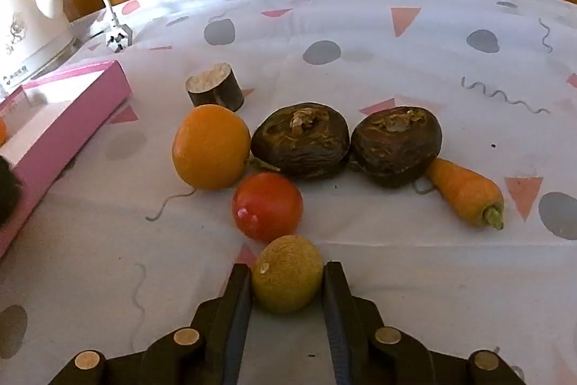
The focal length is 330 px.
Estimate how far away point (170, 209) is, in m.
0.156
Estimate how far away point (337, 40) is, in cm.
25.1
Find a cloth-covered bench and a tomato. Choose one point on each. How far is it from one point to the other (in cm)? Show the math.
Cloth-covered bench: pixel (403, 294), depth: about 11.2 cm
Tomato: pixel (266, 206), depth: about 12.5 cm
Gap across the image: about 5.9 cm
Depth gap = 12.5 - 11.2 = 1.3 cm
Straight-line distance = sqrt(gap across the image^2 + depth gap^2) = sqrt(5.9^2 + 1.3^2) = 6.0 cm
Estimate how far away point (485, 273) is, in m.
0.110
